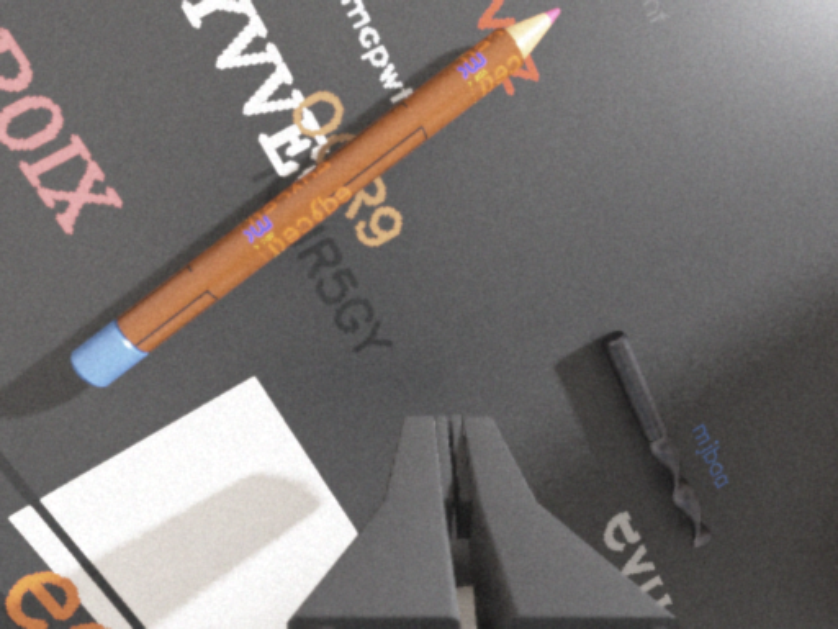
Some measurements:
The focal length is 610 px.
Would lining up on the pen near (306, 202) mean heading right? Write 1 for yes and 0 for no.
=> 0
Would lining up on the drill bit mean heading right? Write 1 for yes and 0 for no.
=> 1
Would lining up on the surface at (814, 92) mean heading right? Write 1 for yes and 0 for no.
=> 1
Would lining up on the surface at (758, 475) mean heading right? Write 1 for yes and 0 for no.
=> 1
